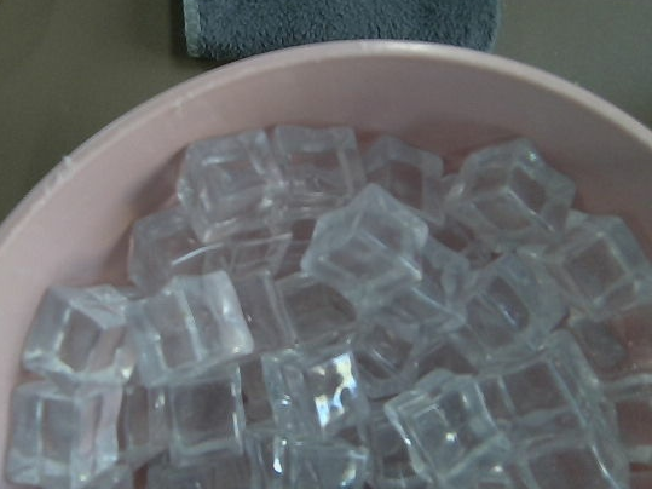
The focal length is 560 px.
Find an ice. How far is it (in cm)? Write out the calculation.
Location: (64, 432)
Edges: (11, 435), (116, 443)
Size in the image = √((116 - 11)² + (443 - 435)²) = 105 px
True size ≈ 2.7 cm
Depth = focal length × true size / size in the image = 560 × 2.7 / 105 = 14.4 cm
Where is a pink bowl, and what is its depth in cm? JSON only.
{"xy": [449, 99], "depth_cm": 13.7}
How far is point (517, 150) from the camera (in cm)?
14.3
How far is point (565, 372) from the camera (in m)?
0.153
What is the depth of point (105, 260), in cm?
15.6
